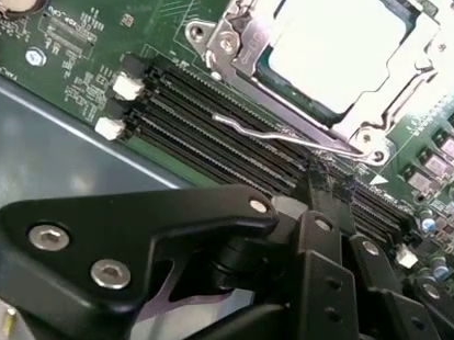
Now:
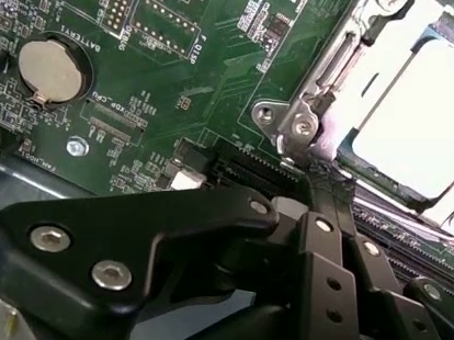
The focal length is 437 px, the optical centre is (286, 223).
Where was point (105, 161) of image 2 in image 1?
[61, 72]
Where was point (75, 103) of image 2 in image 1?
[33, 16]
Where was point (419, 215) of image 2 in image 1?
[329, 130]
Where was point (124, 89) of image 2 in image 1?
[76, 5]
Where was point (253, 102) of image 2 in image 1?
[186, 22]
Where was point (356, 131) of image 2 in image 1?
[271, 48]
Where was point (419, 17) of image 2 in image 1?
out of view
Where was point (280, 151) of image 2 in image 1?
[208, 66]
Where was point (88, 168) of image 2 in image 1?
[46, 78]
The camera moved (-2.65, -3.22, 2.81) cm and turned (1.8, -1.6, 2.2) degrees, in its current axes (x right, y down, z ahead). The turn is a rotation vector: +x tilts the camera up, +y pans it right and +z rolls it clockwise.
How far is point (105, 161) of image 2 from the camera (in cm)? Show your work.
Match in image 1: (61, 72)
Lens distortion: small
Corrected for the turn = (61, 72) rotated by (-1.8, 1.6, -2.2) degrees = (73, 97)
Parallax in y = 97 - 161 = -64 px
Pixels from centre = 97 - 223 = -126 px
Depth = (focal length * move down - pixels from centre * move ahead) / parallax = (437 * (-3.22) - (-126) * 2.81) / (-64) = (-1407.14 - (-354.06)) / (-64) = -1053.08 / (-64) = 16.5 cm
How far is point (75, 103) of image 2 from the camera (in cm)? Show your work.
Match in image 1: (33, 16)
Lens distortion: small
Corrected for the turn = (33, 16) rotated by (-1.8, 1.6, -2.2) degrees = (45, 45)
Parallax in y = 45 - 103 = -58 px
Pixels from centre = 45 - 223 = -178 px
Depth = (focal length * move down - pixels from centre * move ahead) / parallax = (437 * (-3.22) - (-178) * 2.81) / (-58) = (-1407.14 - (-500.18)) / (-58) = -906.96 / (-58) = 15.6 cm
